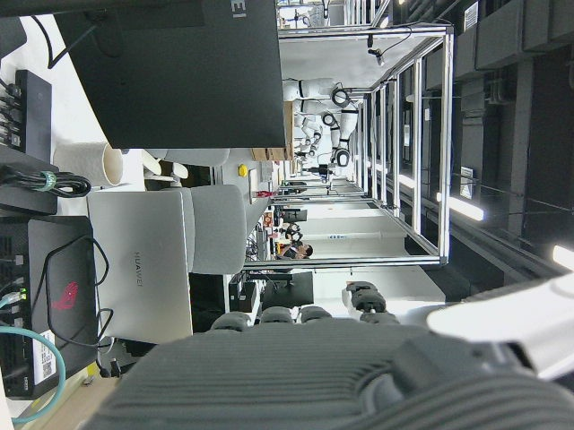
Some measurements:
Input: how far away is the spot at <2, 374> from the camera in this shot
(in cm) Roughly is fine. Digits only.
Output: 56
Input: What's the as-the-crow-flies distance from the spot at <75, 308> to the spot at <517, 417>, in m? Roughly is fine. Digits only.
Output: 0.78
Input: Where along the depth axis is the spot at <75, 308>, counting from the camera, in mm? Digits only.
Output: 720
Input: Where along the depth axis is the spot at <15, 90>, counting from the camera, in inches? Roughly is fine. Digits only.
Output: 25
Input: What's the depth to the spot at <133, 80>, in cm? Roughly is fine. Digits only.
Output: 66
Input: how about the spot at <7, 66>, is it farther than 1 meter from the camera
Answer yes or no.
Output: No.
